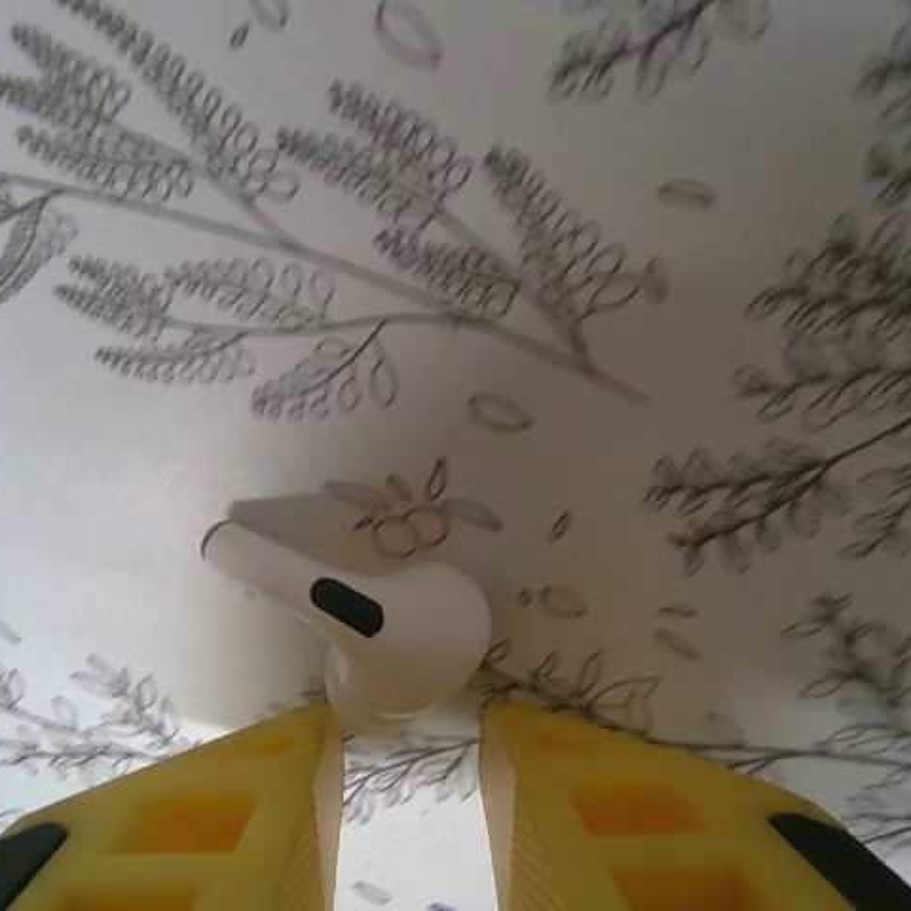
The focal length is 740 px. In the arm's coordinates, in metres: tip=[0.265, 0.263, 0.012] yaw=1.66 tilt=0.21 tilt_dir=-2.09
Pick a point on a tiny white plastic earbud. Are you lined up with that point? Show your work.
Tiny white plastic earbud: at (407, 631)
Where the gripper would land: (416, 731)
Offset right in the image ≈ 0.000 m
Offset up in the image ≈ 0.018 m
Image right, in the arm's axes = (cos(yaw), sin(yaw)) = (cos(1.66), sin(1.66)) = (-0.089, 0.996)
Image up, in the arm's axes = (-sin(yaw), cos(yaw)) = (-0.996, -0.089)
Move = offset right * image right + offset up * image up = 0.000 * (-0.089, 0.996) + 0.018 * (-0.996, -0.089) = (-0.018, -0.002) m
Goal = tip + move = (0.265, 0.263) + (-0.018, -0.002) = (0.247, 0.261) m
Length of the move = sqrt((-0.018)^2 + (-0.002)^2) = 0.018 m
Lined up (within 0.02 m)? 0.018 < 0.02, so yes
